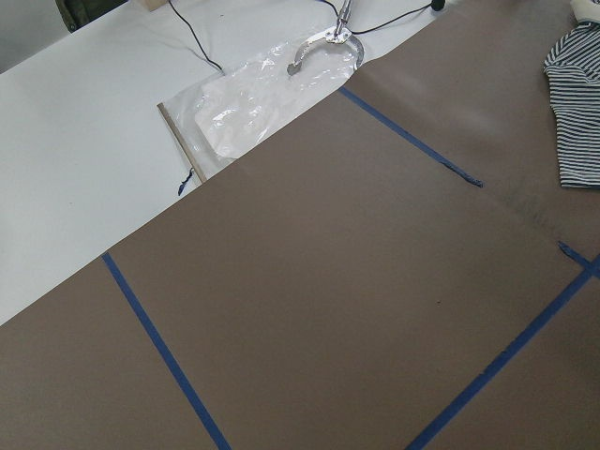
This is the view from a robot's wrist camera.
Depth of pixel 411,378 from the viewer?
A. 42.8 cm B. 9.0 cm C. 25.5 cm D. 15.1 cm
A
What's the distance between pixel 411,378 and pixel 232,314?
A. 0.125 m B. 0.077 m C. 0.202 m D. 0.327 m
C
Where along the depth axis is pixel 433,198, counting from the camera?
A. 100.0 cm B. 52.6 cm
B
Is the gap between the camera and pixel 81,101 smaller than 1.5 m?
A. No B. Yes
B
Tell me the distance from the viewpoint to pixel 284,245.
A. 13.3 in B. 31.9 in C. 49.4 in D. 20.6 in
D
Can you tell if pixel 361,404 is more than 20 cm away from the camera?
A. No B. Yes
B
